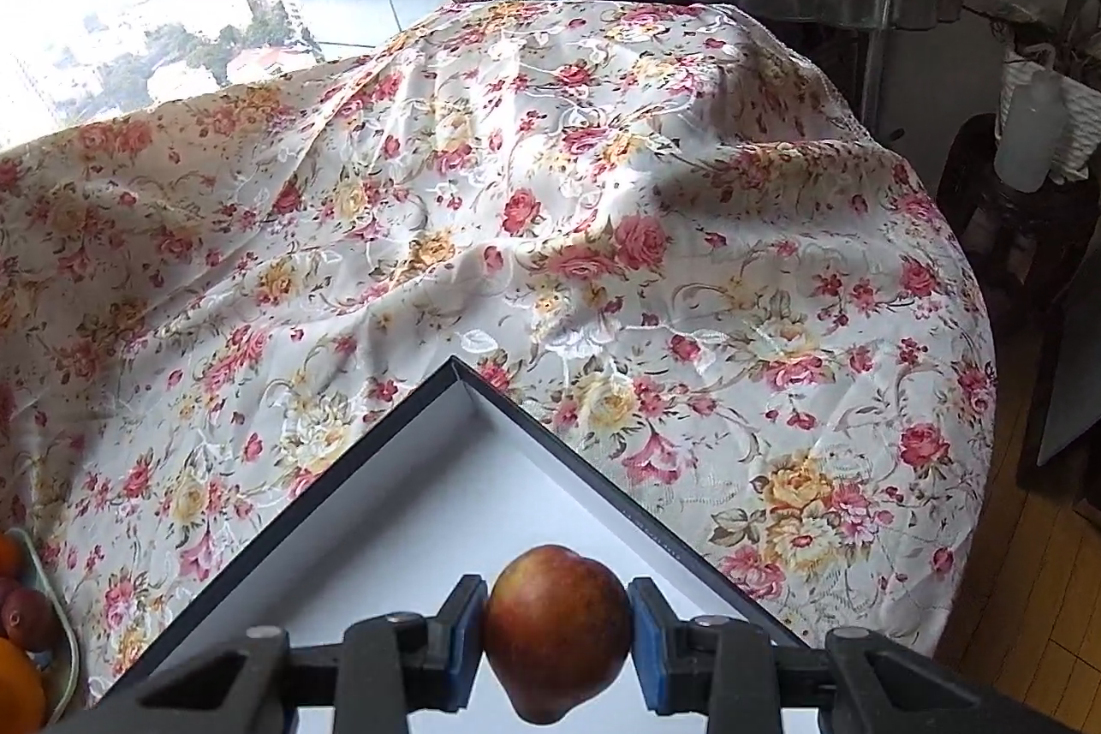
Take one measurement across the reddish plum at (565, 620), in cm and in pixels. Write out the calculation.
Physical size: about 3.0 cm
Opposite edges: (492, 668), (621, 584)
Size in pixels = sqrt((621 - 492)^2 + (668 - 584)^2) = 154 px
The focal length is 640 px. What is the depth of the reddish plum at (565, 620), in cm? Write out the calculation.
Distance = focal length * physical size / size in pixels = 640 * 3.0 / 154 = 12.5 cm
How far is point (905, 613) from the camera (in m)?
0.221
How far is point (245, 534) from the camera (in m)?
0.273
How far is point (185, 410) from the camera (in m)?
0.325
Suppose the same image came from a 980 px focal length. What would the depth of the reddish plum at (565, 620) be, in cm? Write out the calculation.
Distance = focal length * physical size / size in pixels = 980 * 3.0 / 154 = 19.1 cm
